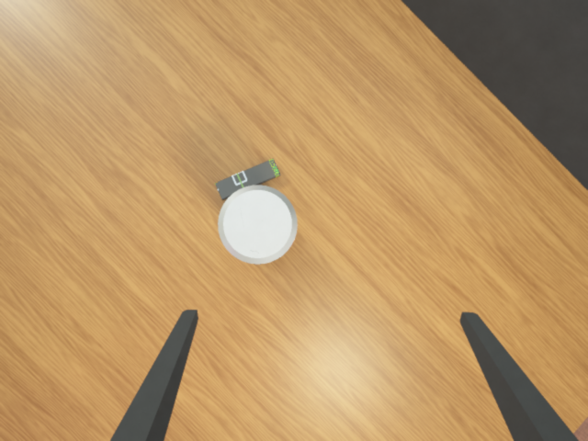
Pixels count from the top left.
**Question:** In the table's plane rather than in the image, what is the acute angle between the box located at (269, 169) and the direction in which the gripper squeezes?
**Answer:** approx. 24 degrees

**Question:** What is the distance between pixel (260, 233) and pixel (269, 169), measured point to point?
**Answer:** approx. 0.144 m

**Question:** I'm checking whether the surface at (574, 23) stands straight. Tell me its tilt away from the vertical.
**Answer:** approx. 0 degrees

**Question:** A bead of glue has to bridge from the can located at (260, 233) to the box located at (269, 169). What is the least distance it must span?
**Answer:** approx. 0.018 m

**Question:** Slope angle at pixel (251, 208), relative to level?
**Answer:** approx. 0 degrees

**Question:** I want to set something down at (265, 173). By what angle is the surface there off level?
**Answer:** approx. 0 degrees

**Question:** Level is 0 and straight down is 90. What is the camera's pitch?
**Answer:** approx. 84 degrees

